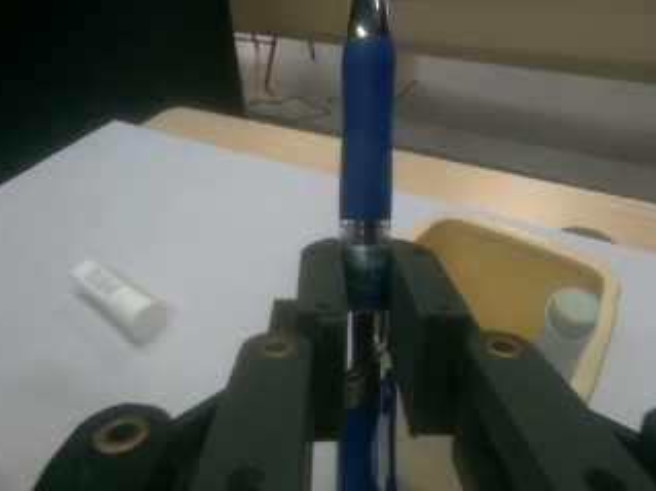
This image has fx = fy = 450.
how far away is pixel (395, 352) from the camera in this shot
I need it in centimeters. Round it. 8 centimeters.
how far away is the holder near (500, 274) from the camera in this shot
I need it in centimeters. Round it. 21 centimeters.
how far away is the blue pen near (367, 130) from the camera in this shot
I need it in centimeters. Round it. 8 centimeters.
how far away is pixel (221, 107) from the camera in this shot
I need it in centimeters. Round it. 142 centimeters.
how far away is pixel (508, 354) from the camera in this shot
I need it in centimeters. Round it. 7 centimeters.
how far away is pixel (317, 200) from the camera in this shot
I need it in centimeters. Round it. 41 centimeters.
